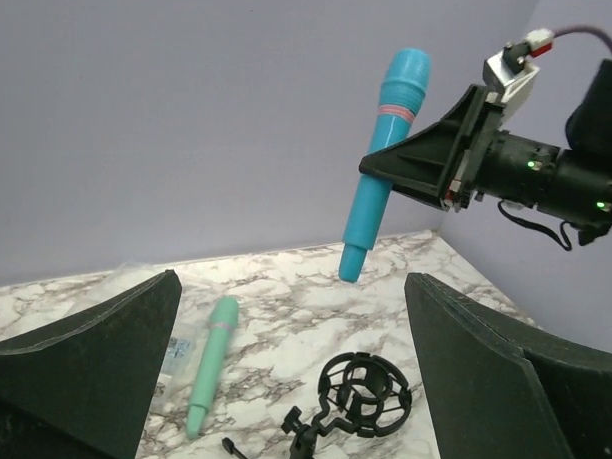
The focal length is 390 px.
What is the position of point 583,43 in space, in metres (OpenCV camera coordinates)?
(0.537, -0.360, 0.747)

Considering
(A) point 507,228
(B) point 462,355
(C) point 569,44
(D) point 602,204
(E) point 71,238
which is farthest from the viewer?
(A) point 507,228

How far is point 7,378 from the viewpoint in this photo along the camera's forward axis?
6.5cm

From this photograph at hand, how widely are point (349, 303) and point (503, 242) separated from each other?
1.440 feet

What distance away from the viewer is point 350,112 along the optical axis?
0.773 meters

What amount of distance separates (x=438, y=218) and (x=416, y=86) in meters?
0.780

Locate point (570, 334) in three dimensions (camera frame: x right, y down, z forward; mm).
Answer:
(561, 223, 810)

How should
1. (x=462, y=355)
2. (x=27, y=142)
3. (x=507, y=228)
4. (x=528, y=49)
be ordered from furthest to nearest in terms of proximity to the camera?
(x=507, y=228) > (x=27, y=142) > (x=528, y=49) > (x=462, y=355)

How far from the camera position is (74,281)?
70.2 cm

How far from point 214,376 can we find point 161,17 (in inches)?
20.39

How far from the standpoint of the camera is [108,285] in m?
0.708

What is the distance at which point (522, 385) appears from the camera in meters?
0.069

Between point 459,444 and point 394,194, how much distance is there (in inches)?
35.33

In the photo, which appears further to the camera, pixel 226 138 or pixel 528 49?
pixel 226 138

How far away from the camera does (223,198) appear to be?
0.764 metres

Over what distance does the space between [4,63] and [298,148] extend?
1.509 ft

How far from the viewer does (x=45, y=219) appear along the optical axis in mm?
644

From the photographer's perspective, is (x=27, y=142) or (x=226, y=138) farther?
(x=226, y=138)

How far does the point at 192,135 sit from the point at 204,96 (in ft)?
0.227

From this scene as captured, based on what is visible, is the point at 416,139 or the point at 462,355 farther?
the point at 416,139

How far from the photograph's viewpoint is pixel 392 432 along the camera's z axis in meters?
0.369

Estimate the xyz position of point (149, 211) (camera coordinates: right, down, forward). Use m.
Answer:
(-0.284, -0.033, 0.714)

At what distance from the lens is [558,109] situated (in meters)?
0.799
